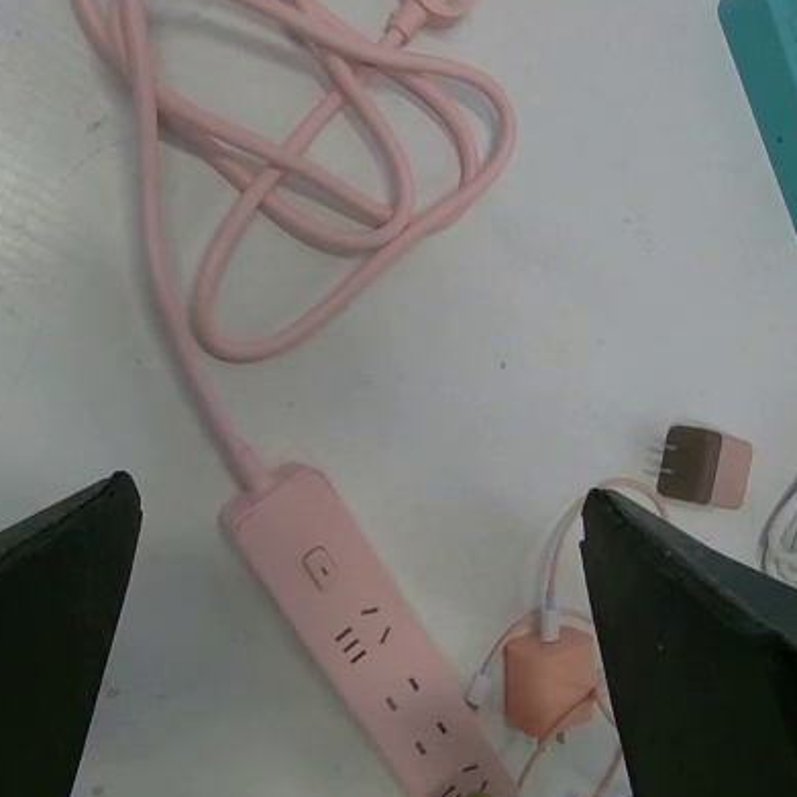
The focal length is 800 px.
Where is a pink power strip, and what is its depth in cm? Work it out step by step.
Location: (300, 539)
Edges: (333, 680), (419, 622)
Size in the image = sqrt((419 - 333)^2 + (680 - 622)^2) = 104 px
Actual size: about 4.4 cm
Depth = focal length * actual size / size in the image = 800 * 4.4 / 104 = 33.8 cm
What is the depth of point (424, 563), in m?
0.375
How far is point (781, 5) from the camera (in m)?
0.425
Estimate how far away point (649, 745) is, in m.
0.110
